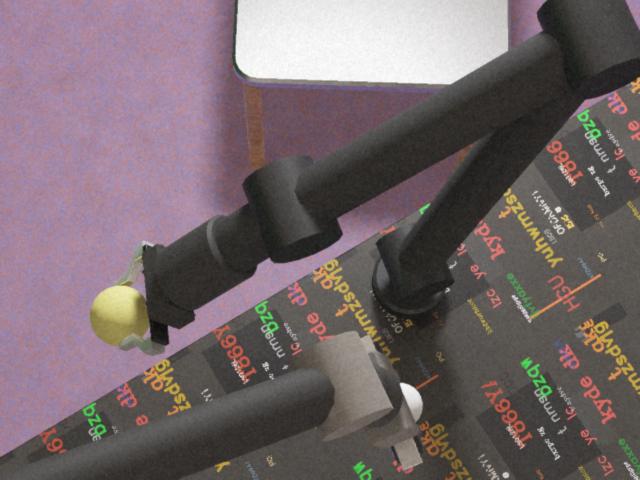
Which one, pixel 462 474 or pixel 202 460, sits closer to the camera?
pixel 202 460

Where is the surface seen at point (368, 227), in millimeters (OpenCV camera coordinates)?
(90, -23, 2669)

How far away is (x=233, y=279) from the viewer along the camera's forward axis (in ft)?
4.13

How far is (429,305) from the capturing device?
1644mm

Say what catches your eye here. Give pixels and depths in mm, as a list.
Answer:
- ball [119,314]: 1322 mm

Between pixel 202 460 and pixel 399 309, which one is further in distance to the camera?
pixel 399 309

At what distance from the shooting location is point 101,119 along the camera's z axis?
2719 millimetres

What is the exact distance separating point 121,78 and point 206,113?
0.582ft

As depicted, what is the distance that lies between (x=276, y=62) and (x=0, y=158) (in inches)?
27.37

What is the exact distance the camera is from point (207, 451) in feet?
3.16

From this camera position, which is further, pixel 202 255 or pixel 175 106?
pixel 175 106

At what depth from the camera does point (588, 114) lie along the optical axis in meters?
1.75

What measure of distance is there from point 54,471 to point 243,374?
0.75 meters

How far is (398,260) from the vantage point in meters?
1.57

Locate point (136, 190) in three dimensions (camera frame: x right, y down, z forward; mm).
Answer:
(-341, -92, 2681)

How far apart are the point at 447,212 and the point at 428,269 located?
144mm

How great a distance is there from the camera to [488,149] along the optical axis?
127.7cm

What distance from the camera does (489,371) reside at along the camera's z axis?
165.9 centimetres
